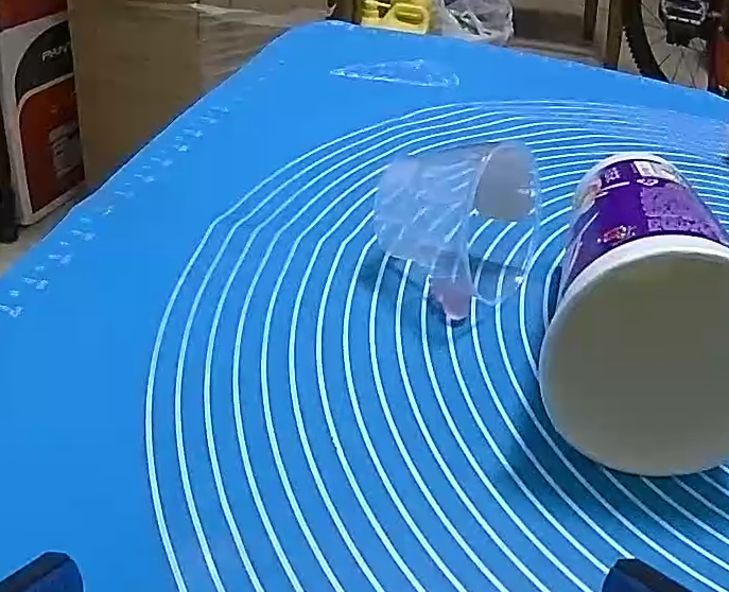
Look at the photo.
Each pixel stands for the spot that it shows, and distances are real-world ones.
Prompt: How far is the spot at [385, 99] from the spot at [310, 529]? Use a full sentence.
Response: The spot at [310, 529] lies at a distance from the spot at [385, 99] of about 32.9 centimeters.

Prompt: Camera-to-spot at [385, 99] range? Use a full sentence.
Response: The distance between the lens and the spot at [385, 99] is 48.3 centimeters.

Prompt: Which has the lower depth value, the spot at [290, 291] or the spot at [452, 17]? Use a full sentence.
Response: In this photo, of the spot at [290, 291] and the spot at [452, 17], the one closer to the camera is the spot at [290, 291].

